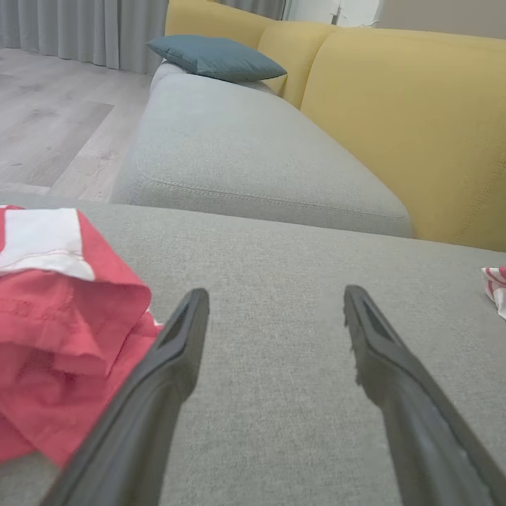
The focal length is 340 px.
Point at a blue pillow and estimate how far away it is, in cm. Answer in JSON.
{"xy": [213, 57], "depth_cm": 141.8}
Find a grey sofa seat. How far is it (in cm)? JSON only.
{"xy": [228, 155], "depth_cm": 60.7}
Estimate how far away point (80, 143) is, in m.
1.42
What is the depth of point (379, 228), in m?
0.64
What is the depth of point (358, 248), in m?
0.39
